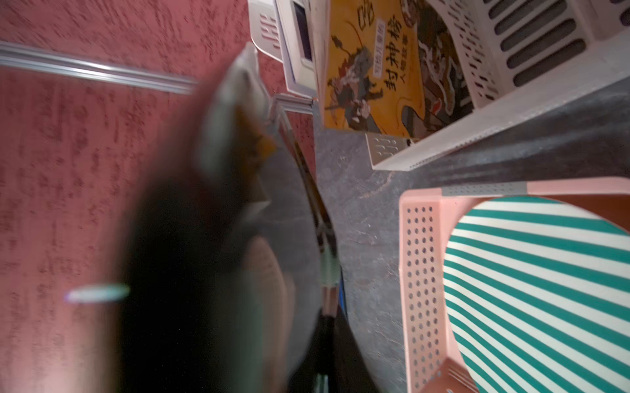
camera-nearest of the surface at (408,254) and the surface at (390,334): surface at (408,254)
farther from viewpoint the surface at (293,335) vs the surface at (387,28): surface at (387,28)
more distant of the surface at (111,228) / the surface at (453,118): surface at (111,228)
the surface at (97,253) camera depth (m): 0.518
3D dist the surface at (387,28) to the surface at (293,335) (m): 0.293
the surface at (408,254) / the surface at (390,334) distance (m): 0.232
